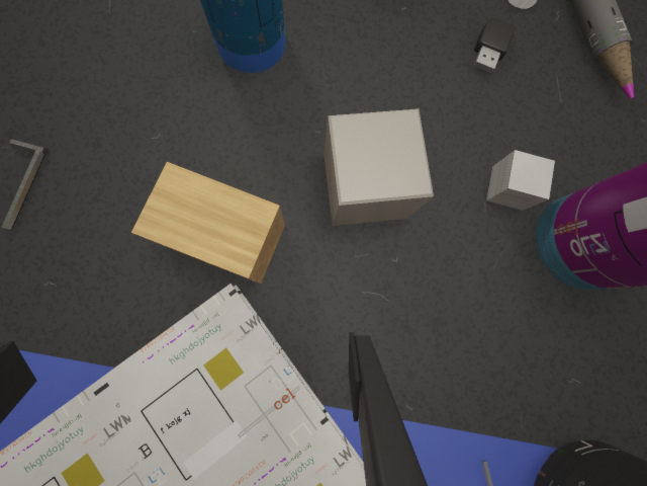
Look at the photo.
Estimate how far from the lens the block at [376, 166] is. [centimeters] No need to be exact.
16 cm
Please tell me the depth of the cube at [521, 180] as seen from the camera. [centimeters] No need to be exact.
18 cm
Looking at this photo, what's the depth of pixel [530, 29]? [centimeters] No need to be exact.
22 cm
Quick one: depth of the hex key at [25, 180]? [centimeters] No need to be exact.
19 cm
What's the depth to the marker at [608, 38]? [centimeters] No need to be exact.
21 cm
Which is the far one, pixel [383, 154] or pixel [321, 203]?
pixel [321, 203]
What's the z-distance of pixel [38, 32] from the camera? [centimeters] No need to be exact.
21 cm
